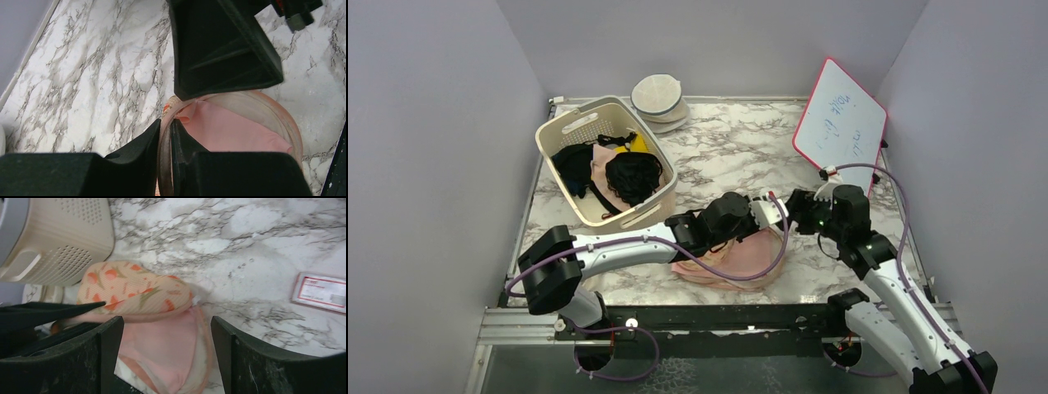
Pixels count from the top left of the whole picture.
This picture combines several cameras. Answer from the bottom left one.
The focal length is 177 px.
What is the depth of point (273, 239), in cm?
24.1
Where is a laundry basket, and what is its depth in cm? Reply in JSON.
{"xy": [61, 235], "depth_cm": 31.1}
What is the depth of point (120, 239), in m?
0.403
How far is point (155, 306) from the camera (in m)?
0.181
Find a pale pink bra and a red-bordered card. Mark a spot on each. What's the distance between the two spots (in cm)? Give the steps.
Pale pink bra: pixel (163, 349), depth: about 29.2 cm
Red-bordered card: pixel (320, 291), depth: about 19.9 cm
Gap across the image: about 20.6 cm
Depth gap = 29.2 - 19.9 = 9.3 cm
Total distance = sqrt(gap across the image^2 + depth gap^2) = sqrt(20.6^2 + 9.3^2) = 22.6 cm
